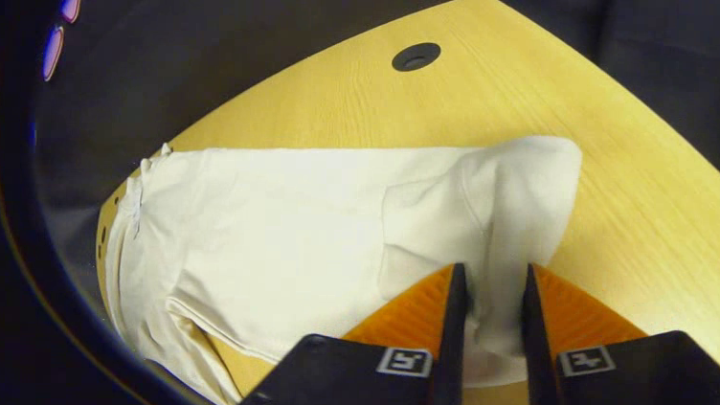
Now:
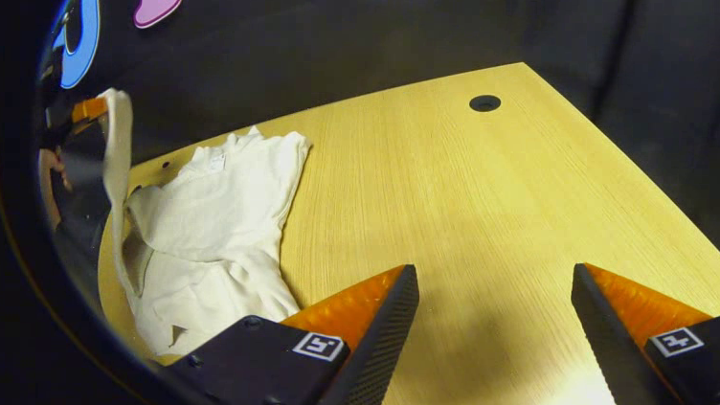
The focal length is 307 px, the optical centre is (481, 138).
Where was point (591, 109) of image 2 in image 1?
[586, 43]
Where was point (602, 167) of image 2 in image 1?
[619, 163]
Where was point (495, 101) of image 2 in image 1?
[432, 51]
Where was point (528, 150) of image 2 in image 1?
[471, 139]
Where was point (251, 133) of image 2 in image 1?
[162, 153]
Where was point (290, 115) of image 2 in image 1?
[202, 119]
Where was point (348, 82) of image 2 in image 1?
[248, 65]
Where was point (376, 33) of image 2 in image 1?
out of view
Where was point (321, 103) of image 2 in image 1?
[228, 98]
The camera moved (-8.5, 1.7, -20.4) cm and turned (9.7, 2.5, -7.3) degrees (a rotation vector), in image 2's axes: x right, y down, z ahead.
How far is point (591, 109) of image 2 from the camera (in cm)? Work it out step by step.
Match in image 1: (586, 43)
Lens distortion: too large to triangulate
Depth by eye ≈ 72.3 cm
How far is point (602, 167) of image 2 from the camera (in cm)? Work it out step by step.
Match in image 1: (619, 163)
Lens distortion: too large to triangulate
Depth by eye ≈ 38.7 cm
